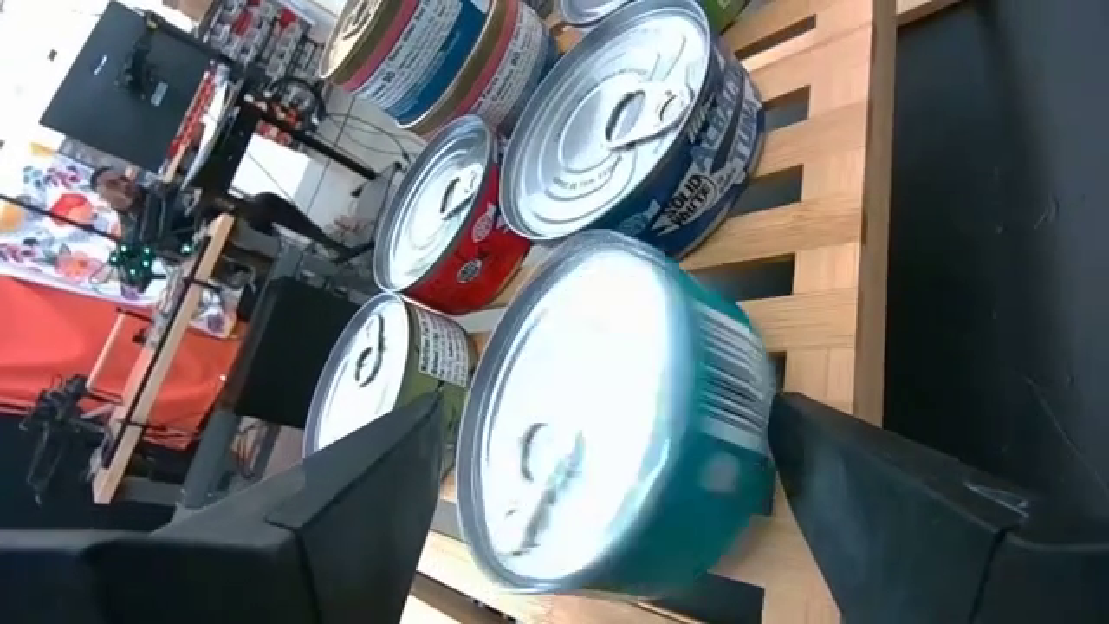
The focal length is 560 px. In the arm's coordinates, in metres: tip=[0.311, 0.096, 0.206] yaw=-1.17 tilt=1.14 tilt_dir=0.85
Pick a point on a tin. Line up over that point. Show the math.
Tin: at (617, 474)
Going straight down, the gripper lands at: (624, 421)
Error right in the picture ≈ -0.003 m
Error up in the picture ≈ -0.010 m
Picture right, in the arm's axes = (cos(yaw), sin(yaw)) = (cos(-1.17), sin(-1.17)) = (0.390, -0.921)
Picture up, in the arm's axes = (-sin(yaw), cos(yaw)) = (0.921, 0.390)
Move = error right * picture right + error up * picture up = -0.003 * (0.390, -0.921) + (-0.010) * (0.921, 0.390) = (-0.010, -0.001) m
Goal = tip + move = (0.311, 0.096) + (-0.010, -0.001) = (0.301, 0.095) m
Distance to move = sqrt((-0.010)^2 + (-0.001)^2) = 0.010 m
Lined up before the move (within 0.02 m)? 0.010 < 0.02, so yes
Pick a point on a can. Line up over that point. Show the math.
Can: at (636, 139)
Going straight down, the gripper lands at: (624, 421)
Error right in the picture ≈ 0.009 m
Error up in the picture ≈ 0.083 m
Picture right, in the arm's axes = (cos(yaw), sin(yaw)) = (cos(-1.17), sin(-1.17)) = (0.390, -0.921)
Picture up, in the arm's axes = (-sin(yaw), cos(yaw)) = (0.921, 0.390)
Move = error right * picture right + error up * picture up = 0.009 * (0.390, -0.921) + 0.083 * (0.921, 0.390) = (0.080, 0.024) m
Goal = tip + move = (0.311, 0.096) + (0.080, 0.024) = (0.391, 0.120) m
Distance to move = sqrt(0.080^2 + 0.024^2) = 0.084 m
Lined up before the move (within 0.02 m)? 0.084 >= 0.02, so no
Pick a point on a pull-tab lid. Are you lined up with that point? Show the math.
Pull-tab lid: at (425, 215)
Going straight down, the gripper lands at: (624, 421)
Error right in the picture ≈ -0.106 m
Error up in the picture ≈ 0.135 m
Picture right, in the arm's axes = (cos(yaw), sin(yaw)) = (cos(-1.17), sin(-1.17)) = (0.390, -0.921)
Picture up, in the arm's axes = (-sin(yaw), cos(yaw)) = (0.921, 0.390)
Move = error right * picture right + error up * picture up = -0.106 * (0.390, -0.921) + 0.135 * (0.921, 0.390) = (0.083, 0.150) m
Goal = tip + move = (0.311, 0.096) + (0.083, 0.150) = (0.394, 0.246) m
Distance to move = sqrt(0.083^2 + 0.150^2) = 0.171 m
Lined up (within 0.02 m)? 0.171 >= 0.02, so no
